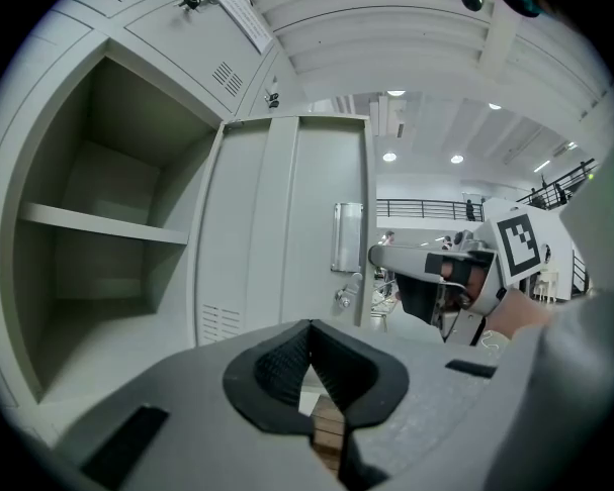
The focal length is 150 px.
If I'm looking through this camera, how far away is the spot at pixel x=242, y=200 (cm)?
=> It's 19.9cm away.
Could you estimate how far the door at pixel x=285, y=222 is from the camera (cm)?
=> About 18.6cm.
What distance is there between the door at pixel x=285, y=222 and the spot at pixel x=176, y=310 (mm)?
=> About 291mm apart.
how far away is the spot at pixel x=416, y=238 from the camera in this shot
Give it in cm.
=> 483.8cm from the camera.
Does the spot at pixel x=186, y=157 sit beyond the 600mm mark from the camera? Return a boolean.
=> false
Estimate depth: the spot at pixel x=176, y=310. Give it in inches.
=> The spot at pixel x=176, y=310 sits about 9.4in away.
